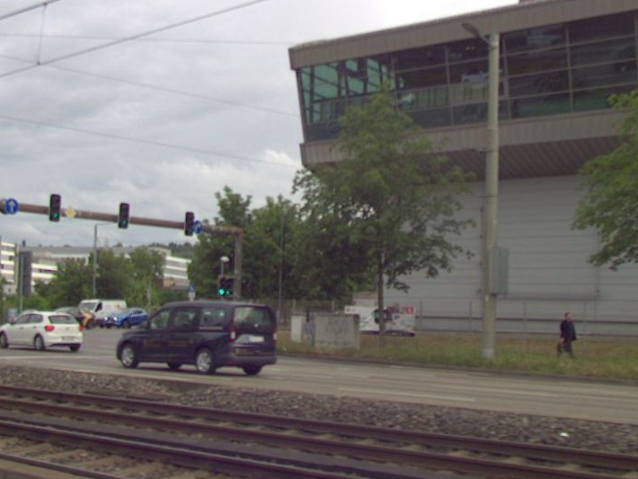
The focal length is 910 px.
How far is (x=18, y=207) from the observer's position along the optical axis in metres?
33.0

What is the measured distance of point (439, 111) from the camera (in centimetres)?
4753

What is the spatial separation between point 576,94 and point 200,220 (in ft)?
60.2

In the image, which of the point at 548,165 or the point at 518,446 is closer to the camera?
the point at 518,446

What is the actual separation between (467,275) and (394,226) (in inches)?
639

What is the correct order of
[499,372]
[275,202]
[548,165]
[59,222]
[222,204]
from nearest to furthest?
[499,372], [59,222], [548,165], [222,204], [275,202]

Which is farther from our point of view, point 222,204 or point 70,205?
point 222,204

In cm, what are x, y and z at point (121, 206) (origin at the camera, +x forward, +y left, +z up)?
(3661, 809, 131)

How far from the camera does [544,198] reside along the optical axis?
1910 inches

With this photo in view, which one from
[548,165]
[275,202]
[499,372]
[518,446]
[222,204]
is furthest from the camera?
[275,202]

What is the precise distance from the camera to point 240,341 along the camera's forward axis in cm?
2094

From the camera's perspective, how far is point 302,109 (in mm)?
51804

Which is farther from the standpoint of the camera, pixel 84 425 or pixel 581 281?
pixel 581 281

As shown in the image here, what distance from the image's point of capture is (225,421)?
13112mm

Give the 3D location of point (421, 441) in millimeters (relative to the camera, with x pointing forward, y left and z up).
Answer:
(11072, -1219, -2379)

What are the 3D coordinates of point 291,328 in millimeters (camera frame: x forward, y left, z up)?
(21909, 703, -2094)

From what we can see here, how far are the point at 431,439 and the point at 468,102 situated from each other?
38.0m

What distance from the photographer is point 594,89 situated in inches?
1700

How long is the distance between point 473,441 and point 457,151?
37294 mm

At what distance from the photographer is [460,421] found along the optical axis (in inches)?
469

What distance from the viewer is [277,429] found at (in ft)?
40.9

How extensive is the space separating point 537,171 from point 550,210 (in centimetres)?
221

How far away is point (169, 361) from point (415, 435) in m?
12.4
